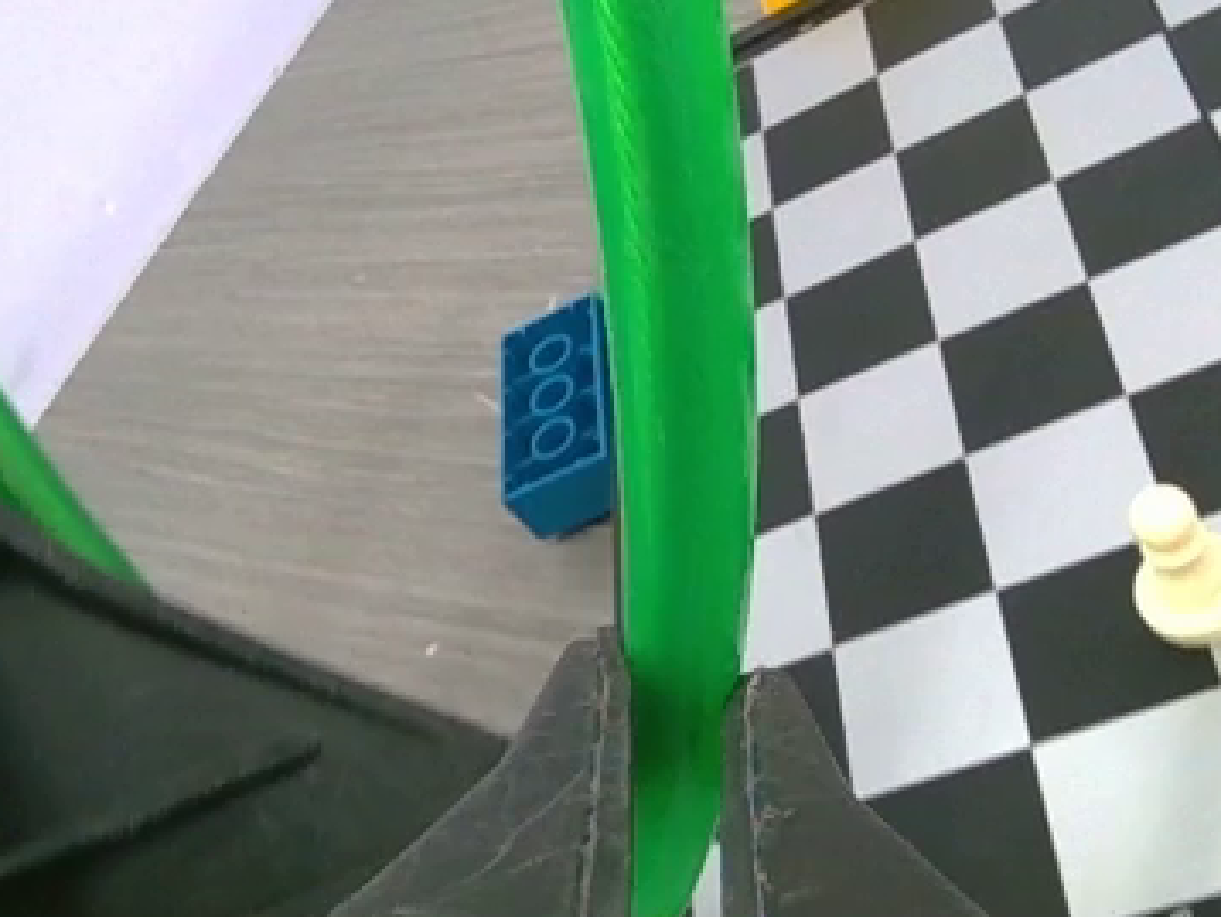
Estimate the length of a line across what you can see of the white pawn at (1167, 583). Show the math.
Real size ≈ 2.0 cm
Edge pixels: (1139, 612), (1219, 533)
Apparent size = sqrt((1219 - 1139)^2 + (612 - 533)^2) = 112 px
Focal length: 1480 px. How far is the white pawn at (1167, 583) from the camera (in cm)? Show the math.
Distance = focal length * real size / apparent size = 1480 * 2.0 / 112 = 26.4 cm
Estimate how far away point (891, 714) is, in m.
0.29
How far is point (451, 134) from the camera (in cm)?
54.2
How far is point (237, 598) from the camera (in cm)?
44.8
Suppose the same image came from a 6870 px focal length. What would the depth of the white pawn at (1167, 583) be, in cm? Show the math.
Distance = focal length * real size / apparent size = 6870 * 2.0 / 112 = 122.7 cm
